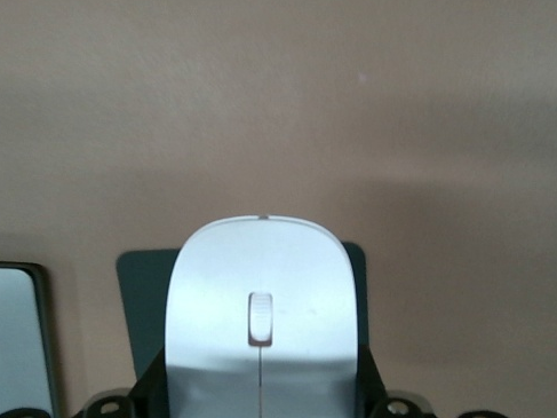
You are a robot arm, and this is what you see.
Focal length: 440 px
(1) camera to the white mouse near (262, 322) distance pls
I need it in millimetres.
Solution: 125 millimetres.
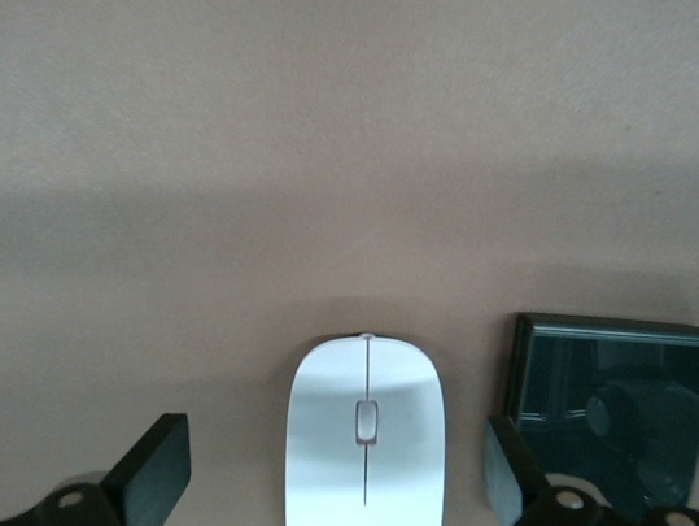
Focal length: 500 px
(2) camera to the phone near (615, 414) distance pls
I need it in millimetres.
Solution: 177 millimetres.
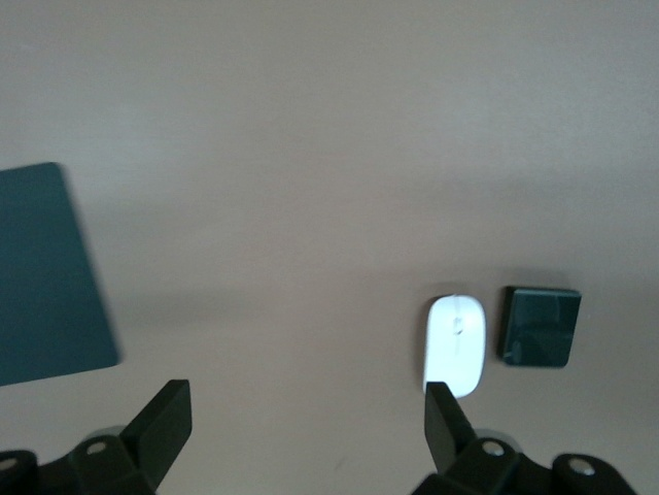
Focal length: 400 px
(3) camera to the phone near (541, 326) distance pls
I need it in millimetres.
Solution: 405 millimetres.
